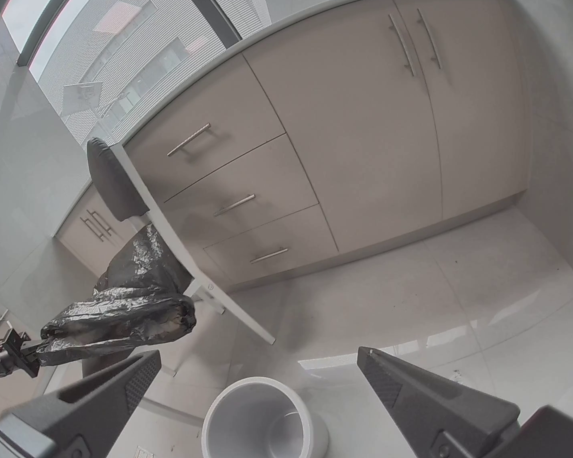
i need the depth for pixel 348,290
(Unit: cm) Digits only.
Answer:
72.9
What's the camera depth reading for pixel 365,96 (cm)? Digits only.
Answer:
44.1
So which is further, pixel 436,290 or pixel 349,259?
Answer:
pixel 349,259
